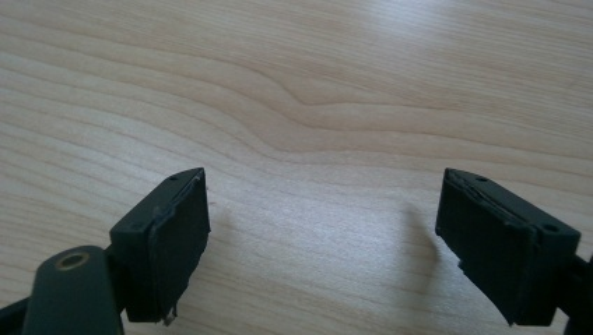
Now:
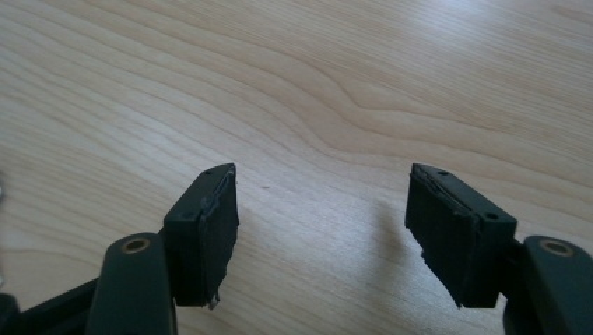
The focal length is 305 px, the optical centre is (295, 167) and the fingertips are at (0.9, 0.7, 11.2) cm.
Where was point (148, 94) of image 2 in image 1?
[78, 121]
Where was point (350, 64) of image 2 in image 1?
[290, 62]
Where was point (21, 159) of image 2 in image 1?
out of view
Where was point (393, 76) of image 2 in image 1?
[336, 68]
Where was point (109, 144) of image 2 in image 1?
[36, 181]
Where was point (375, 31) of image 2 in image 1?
[313, 26]
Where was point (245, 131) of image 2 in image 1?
[185, 147]
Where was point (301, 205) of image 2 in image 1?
[253, 216]
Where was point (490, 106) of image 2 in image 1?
[438, 86]
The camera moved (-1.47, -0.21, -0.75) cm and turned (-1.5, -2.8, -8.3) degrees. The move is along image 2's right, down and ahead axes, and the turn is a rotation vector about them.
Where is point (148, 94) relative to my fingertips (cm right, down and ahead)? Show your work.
In image 1: (78, 121)
Lens distortion: small
With the camera's turn undone = (78, 121) rotated by (1.5, 2.8, 8.3) degrees = (108, 85)
Parallax in x = 108 − 148 = -40 px
Pixels from centre = 108 − 295 = -187 px
Depth = (focal length × move right − pixels from centre × move ahead) ÷ parallax = (305 × (-1.47) − (-187) × (-0.75)) ÷ (-40) = (-448.35 − 140.25) ÷ (-40) = -588.6 ÷ (-40) = 14.7 cm
Right of the camera = (x − centre x) × depth ÷ focal length = (148 − 295) × 14.7 ÷ 305 = -7.1 cm
Down from the camera = (y − centre y) × depth ÷ focal length = (94 − 167) × 14.7 ÷ 305 = -3.5 cm
From the fingertips = (right, down, depth) − fingertips = (-7.1, -3.5, 14.7) − (0.9, 0.7, 11.2) = (-8.0, -4.2, 3.5) cm
If I closed now, would that point be between the fingertips? no
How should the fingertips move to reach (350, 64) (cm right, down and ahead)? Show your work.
In image 1: (290, 62)
Lens distortion: small
With the camera's turn undone = (290, 62) rotated by (1.5, 2.8, 8.3) degrees = (321, 54)
Parallax in x = 321 − 350 = -29 px
Pixels from centre = 321 − 295 = 26 px
Depth = (focal length × move right − pixels from centre × move ahead) ÷ parallax = (305 × (-1.47) − 26 × (-0.75)) ÷ (-29) = (-448.35 − (-19.5)) ÷ (-29) = -428.85 ÷ (-29) = 14.8 cm
Right of the camera = (x − centre x) × depth ÷ focal length = (350 − 295) × 14.8 ÷ 305 = 2.7 cm
Down from the camera = (y − centre y) × depth ÷ focal length = (64 − 167) × 14.8 ÷ 305 = -5.0 cm
From the fingertips = (right, down, depth) − fingertips = (2.7, -5.0, 14.8) − (0.9, 0.7, 11.2) = (1.8, -5.7, 3.6) cm
If I closed now, would that point be between the fingertips? no
